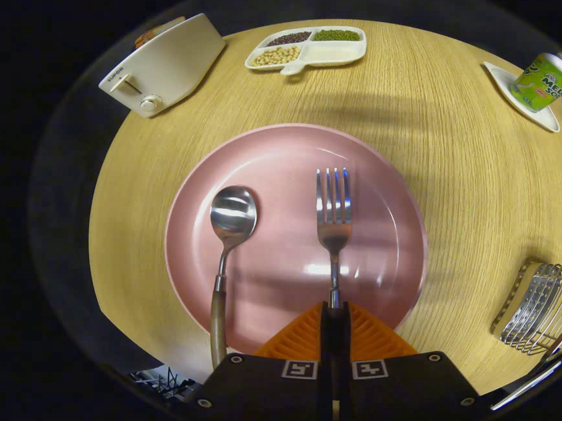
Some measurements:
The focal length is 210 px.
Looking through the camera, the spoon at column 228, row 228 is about 17.3 centimetres away.
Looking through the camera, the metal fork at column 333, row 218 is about 14.5 centimetres away.
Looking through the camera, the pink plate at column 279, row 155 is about 17.5 centimetres away.
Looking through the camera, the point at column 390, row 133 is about 16.2 centimetres away.
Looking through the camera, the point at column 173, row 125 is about 25.2 centimetres away.
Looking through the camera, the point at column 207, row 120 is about 23.0 centimetres away.
